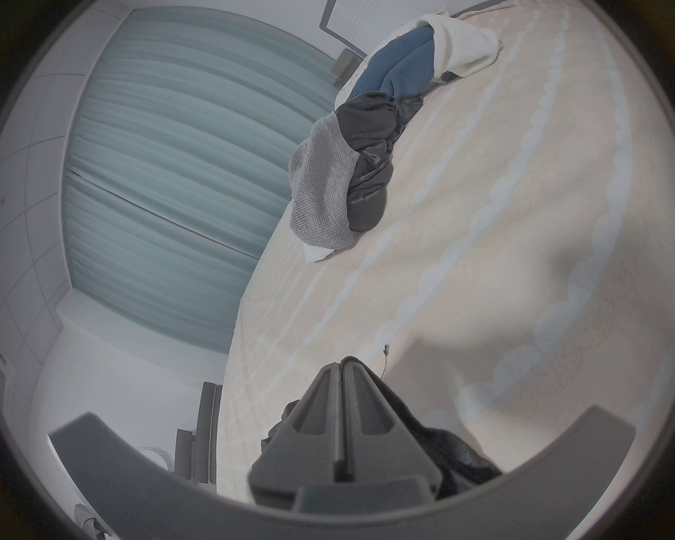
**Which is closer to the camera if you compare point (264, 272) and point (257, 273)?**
point (264, 272)

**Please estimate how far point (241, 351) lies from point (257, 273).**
~505 millimetres

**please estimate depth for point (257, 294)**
~757 millimetres

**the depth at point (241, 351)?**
~642 millimetres

